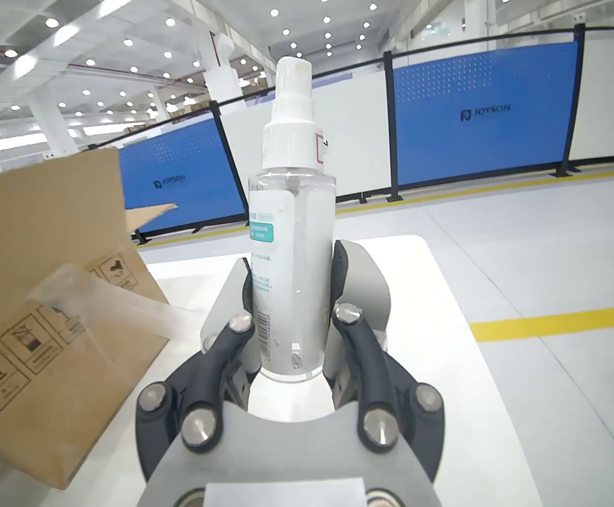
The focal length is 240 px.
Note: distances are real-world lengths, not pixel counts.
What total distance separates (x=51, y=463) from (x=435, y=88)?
8.586 feet

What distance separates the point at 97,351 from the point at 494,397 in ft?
1.330

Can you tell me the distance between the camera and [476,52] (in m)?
1.744

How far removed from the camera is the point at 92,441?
0.815ft

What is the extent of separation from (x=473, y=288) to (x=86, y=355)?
1394mm

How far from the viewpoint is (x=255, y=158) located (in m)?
2.313

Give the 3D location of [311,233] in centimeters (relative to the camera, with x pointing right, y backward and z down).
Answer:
(0.2, -9.8, -0.6)

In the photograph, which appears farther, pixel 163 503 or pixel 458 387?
pixel 458 387

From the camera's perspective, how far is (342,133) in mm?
2172

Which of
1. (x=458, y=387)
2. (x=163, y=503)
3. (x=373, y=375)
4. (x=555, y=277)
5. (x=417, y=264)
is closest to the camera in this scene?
(x=163, y=503)

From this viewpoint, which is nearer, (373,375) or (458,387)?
(373,375)

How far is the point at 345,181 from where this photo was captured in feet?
7.819

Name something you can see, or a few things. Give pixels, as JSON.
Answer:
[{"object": "clear spray bottle", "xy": [291, 226]}]

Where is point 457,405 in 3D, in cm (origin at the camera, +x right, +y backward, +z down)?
(12.9, -20.9, 13.1)

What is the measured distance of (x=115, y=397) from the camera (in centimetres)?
28.3

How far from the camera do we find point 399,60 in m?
1.879

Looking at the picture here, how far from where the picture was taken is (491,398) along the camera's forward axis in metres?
0.207

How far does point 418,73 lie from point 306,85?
2.394m
